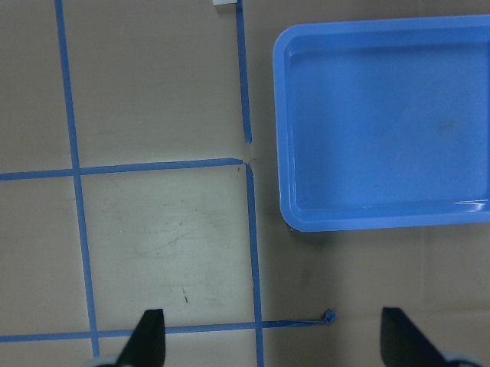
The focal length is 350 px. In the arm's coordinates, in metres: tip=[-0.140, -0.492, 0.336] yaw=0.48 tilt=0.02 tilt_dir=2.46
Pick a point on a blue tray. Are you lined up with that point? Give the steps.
Blue tray: at (381, 99)
Where the gripper would land: (257, 203)
Gap right in the image ≈ 0.170 m
Gap up in the image ≈ 0.143 m
Image right, in the arm's axes = (cos(yaw), sin(yaw)) = (cos(0.48), sin(0.48)) = (0.887, 0.462)
Image up, in the arm's axes = (-sin(yaw), cos(yaw)) = (-0.462, 0.887)
Move = gap right · image right + gap up · image up = 0.170 · (0.887, 0.462) + 0.143 · (-0.462, 0.887) = (0.085, 0.205) m
Goal = tip + move = (-0.140, -0.492) + (0.085, 0.205) = (-0.055, -0.287) m
Length of the move = √(0.085² + 0.205²) = 0.222 m
Lined up (within 0.02 m)? 0.222 ≥ 0.02, so no
